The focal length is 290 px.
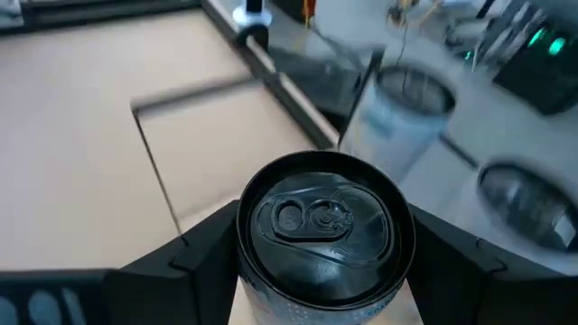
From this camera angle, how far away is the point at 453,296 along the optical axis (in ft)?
0.231

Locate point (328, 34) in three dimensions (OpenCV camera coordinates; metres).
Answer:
(0.271, -0.931, 2.098)

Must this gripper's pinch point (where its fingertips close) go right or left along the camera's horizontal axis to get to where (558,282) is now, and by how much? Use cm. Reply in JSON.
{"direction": "right", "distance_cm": 3.4}

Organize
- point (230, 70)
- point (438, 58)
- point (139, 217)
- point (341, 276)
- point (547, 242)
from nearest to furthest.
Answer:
point (341, 276)
point (547, 242)
point (139, 217)
point (230, 70)
point (438, 58)

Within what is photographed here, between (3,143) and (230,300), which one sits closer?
(230,300)

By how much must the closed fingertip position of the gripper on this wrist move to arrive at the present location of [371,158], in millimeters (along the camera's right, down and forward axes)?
(45, -22, 90)

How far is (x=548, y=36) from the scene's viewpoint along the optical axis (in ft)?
5.559

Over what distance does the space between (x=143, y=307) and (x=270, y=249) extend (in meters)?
0.043

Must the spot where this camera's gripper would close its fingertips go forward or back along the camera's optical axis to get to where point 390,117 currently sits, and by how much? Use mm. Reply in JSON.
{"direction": "forward", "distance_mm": 64}

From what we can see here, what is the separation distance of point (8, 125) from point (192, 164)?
22.8 centimetres

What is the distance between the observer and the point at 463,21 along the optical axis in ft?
7.512

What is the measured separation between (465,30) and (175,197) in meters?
2.618

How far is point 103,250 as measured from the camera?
11.27 inches

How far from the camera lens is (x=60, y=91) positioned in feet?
1.317

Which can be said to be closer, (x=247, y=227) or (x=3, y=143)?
(x=247, y=227)

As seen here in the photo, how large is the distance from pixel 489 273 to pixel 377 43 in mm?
2336

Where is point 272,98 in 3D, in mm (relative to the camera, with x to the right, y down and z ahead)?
(-29, -103, 464)

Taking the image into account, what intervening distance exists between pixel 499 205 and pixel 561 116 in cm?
212.1

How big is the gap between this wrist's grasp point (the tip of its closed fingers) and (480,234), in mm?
88

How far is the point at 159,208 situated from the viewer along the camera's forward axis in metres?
0.323

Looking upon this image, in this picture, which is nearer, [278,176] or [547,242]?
[278,176]

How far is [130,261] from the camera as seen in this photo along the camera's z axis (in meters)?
0.285

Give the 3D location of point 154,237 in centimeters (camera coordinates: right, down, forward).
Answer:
(-14.2, 7.7, 30.3)

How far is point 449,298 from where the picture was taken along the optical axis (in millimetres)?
72

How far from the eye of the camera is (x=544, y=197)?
0.141m

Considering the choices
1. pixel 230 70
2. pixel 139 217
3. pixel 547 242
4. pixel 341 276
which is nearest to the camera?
pixel 341 276

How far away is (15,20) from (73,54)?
0.101 m
